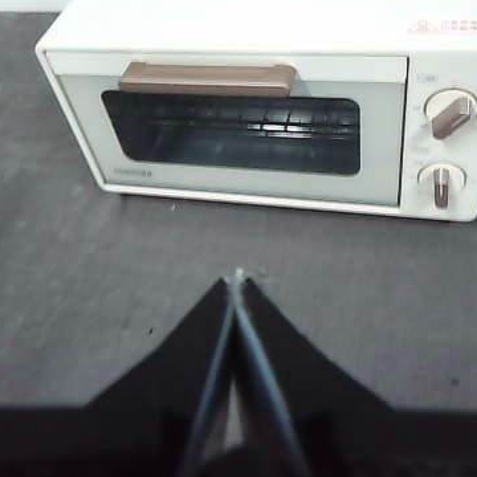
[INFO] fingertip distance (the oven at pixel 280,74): 315 mm
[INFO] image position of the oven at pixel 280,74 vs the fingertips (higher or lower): higher
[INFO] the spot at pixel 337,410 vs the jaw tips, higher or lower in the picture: lower
